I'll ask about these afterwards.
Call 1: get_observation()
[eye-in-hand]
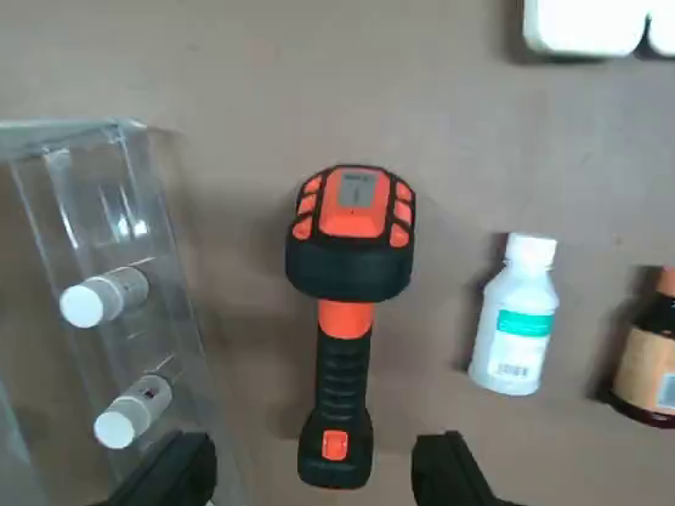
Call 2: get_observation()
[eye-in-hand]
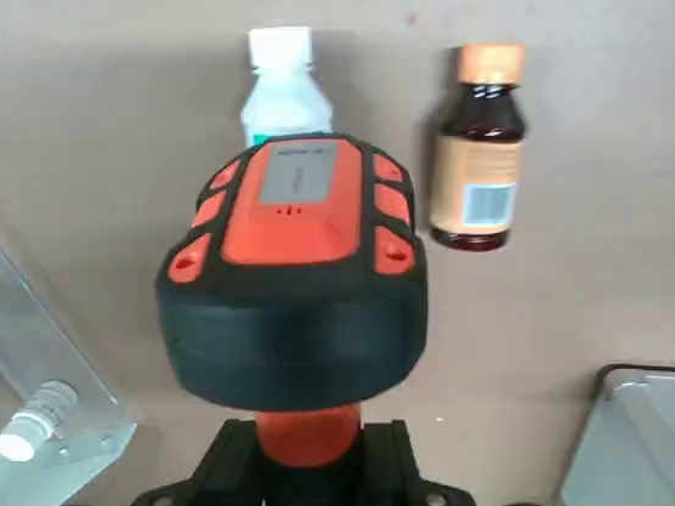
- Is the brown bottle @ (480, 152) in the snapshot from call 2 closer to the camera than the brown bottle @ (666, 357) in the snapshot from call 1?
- yep
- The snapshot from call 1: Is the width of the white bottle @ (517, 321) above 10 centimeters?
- nope
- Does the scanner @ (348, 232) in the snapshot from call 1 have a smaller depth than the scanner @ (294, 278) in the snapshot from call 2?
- nope
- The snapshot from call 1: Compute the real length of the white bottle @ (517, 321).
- around 9.9 centimeters
